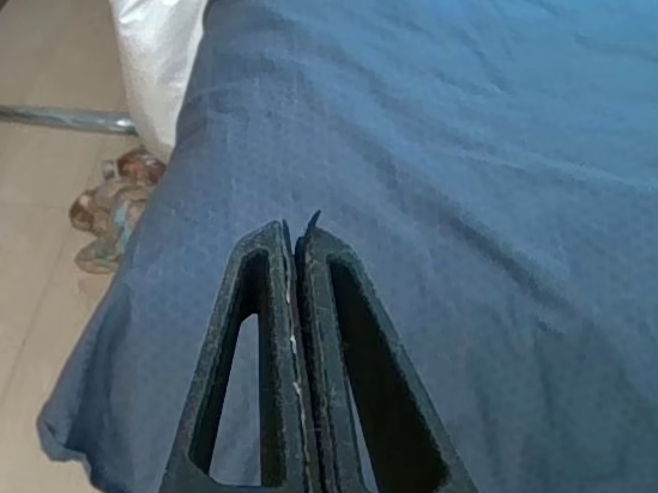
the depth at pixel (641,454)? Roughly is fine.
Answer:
43 centimeters
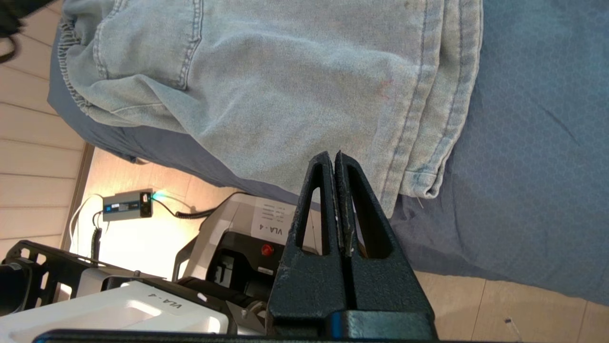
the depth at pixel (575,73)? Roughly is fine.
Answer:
27 centimeters
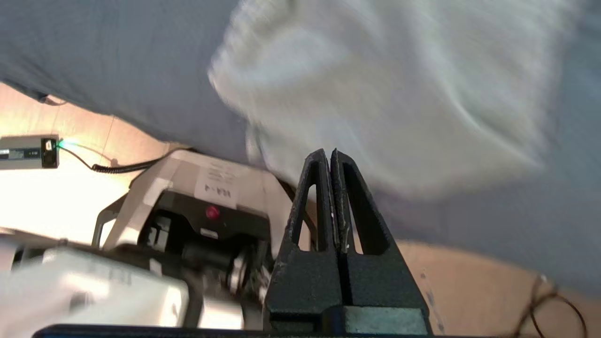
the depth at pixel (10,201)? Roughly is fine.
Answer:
108 centimeters
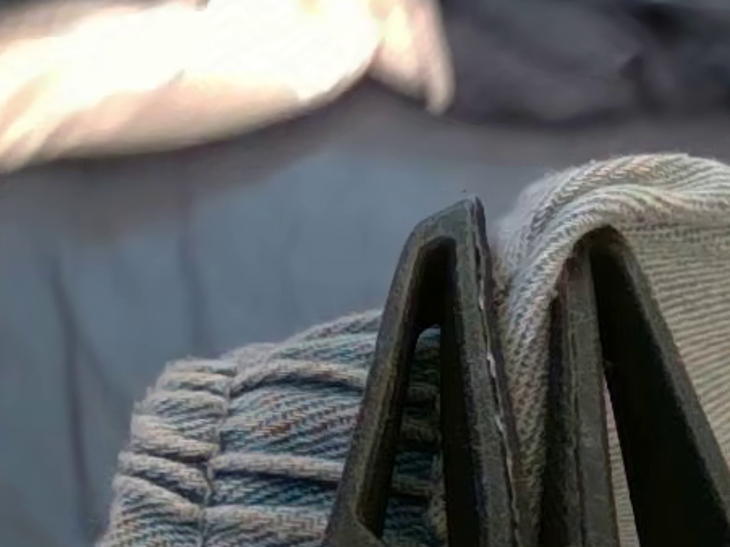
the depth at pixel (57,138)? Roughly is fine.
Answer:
77 centimeters
